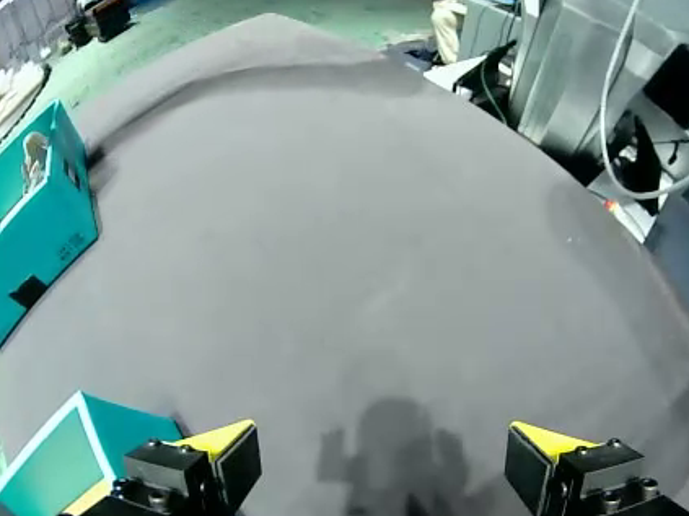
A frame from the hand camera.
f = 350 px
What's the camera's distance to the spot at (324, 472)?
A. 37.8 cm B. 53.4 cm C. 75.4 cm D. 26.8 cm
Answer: D
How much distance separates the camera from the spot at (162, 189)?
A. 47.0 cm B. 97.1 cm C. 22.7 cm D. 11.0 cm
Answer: A
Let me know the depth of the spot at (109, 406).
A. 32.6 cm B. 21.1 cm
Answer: B
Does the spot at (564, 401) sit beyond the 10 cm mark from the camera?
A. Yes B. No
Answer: A
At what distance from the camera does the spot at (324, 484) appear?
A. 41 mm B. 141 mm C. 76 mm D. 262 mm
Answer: D
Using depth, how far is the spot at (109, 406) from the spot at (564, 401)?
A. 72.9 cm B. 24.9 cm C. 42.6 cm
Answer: C
